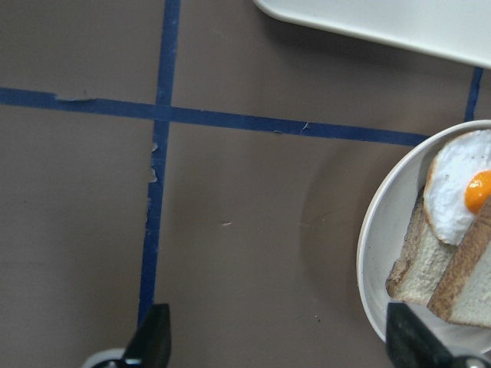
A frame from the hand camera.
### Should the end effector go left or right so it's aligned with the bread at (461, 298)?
right

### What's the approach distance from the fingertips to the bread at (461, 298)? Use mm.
88

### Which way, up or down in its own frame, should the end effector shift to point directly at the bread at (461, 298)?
down

